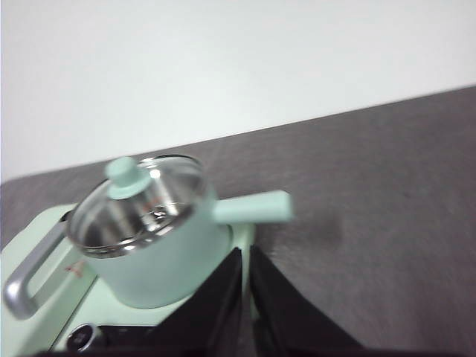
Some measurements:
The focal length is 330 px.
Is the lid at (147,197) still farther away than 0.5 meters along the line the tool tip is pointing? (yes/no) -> no
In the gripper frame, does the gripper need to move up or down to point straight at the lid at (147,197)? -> Move down.
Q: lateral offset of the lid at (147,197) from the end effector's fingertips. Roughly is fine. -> Looks like 0.10 meters left.
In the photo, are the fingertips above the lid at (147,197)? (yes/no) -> No.
